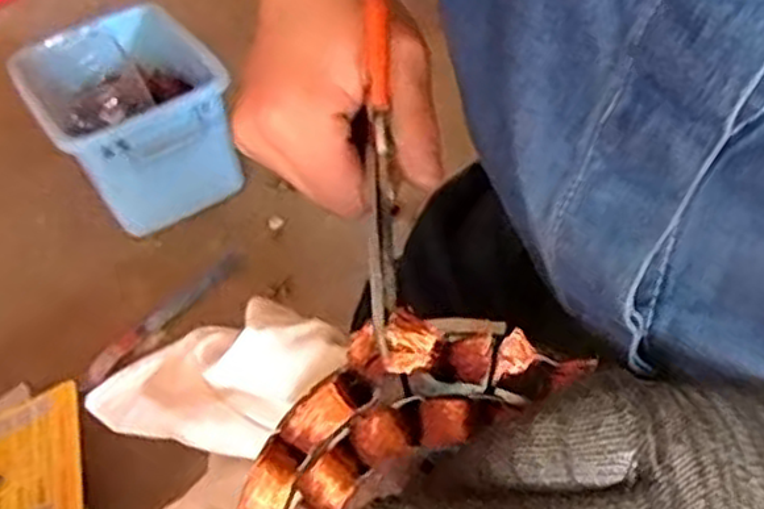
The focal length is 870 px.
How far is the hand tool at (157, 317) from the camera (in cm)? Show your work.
Edges: (82, 386), (243, 257)
Actual size across the line of sight ≈ 21.7 cm
Apparent size = √((243 − 82)² + (386 − 257)²) = 206 px
Distance = focal length × actual size ÷ apparent size = 870 × 21.7 ÷ 206 = 91.6 cm
